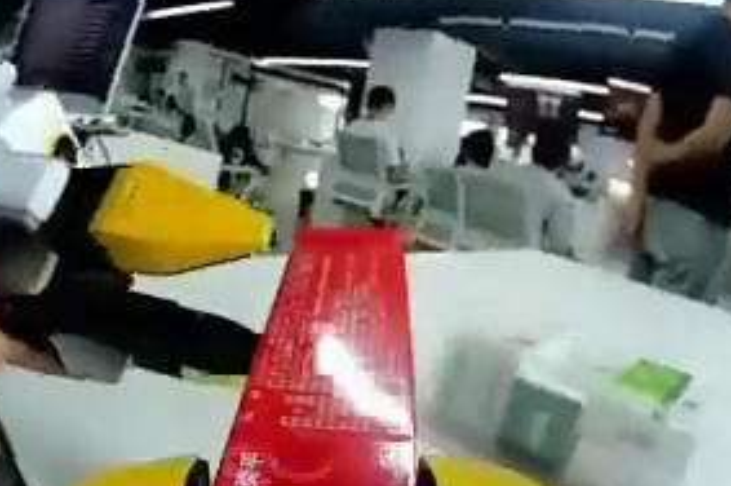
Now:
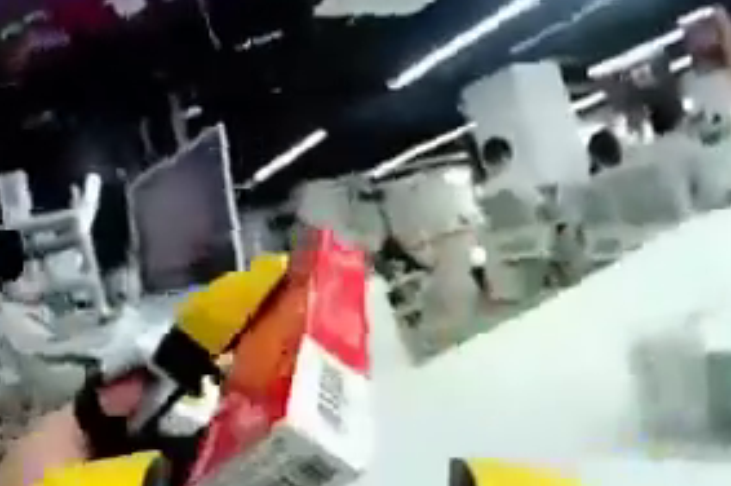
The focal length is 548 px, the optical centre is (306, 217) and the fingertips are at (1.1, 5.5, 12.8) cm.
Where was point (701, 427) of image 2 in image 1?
[486, 441]
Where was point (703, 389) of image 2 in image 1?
[500, 408]
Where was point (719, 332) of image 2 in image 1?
[534, 364]
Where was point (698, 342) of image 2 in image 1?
[512, 363]
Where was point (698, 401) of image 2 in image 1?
[490, 417]
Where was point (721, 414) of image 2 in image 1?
[505, 438]
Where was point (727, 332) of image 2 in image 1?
[541, 368]
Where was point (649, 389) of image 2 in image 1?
[452, 384]
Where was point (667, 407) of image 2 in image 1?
[461, 409]
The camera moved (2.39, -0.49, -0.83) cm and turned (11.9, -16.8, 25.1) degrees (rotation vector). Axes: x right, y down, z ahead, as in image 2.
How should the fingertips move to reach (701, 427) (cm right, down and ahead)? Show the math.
Same point in image 1: (486, 441)
Lens distortion: too large to triangulate
Estimated depth: about 24.6 cm
Right of the camera: about 23.5 cm
Down from the camera: about 12.5 cm
From the fingertips = (right, down, depth) - fingertips = (23.5, 12.5, 24.6) - (1.1, 5.5, 12.8) = (22.4, 7.0, 11.8) cm
Is that point where the fingertips would close? no
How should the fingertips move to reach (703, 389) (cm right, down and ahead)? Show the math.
Same point in image 1: (500, 408)
Lens distortion: too large to triangulate
Estimated depth: about 24.4 cm
Right of the camera: about 22.9 cm
Down from the camera: about 9.9 cm
From the fingertips = (right, down, depth) - fingertips = (22.9, 9.9, 24.4) - (1.1, 5.5, 12.8) = (21.8, 4.4, 11.6) cm
Is that point where the fingertips would close? no
